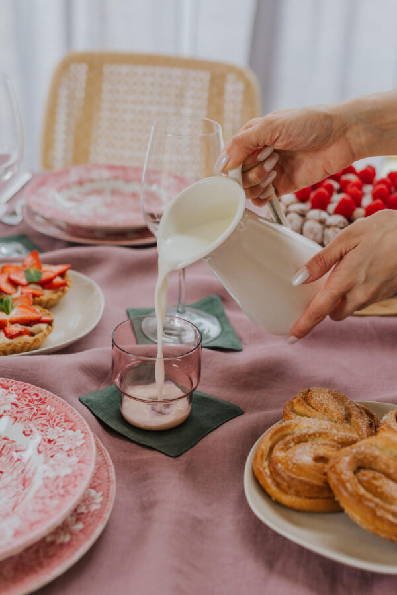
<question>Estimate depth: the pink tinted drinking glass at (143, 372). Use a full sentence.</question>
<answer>The pink tinted drinking glass at (143, 372) lies at roughly 78.6 cm from the camera.</answer>
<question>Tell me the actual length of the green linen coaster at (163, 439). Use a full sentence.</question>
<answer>The physical length of the green linen coaster at (163, 439) comes to roughly 13.9 cm.</answer>
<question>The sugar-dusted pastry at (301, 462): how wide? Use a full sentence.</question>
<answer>From the image, the width of the sugar-dusted pastry at (301, 462) is estimated at 7.3 cm.</answer>
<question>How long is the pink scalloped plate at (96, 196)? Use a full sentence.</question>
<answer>From one end to the other, the pink scalloped plate at (96, 196) is roughly 20.6 cm.</answer>
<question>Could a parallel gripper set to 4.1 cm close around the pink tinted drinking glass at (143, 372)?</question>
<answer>No</answer>
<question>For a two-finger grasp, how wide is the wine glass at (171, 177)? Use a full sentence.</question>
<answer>The wine glass at (171, 177) measures 7.2 cm across.</answer>
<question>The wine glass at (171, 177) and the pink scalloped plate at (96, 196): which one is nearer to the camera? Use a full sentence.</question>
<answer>Between the wine glass at (171, 177) and the pink scalloped plate at (96, 196), the lens is nearest to the wine glass.</answer>
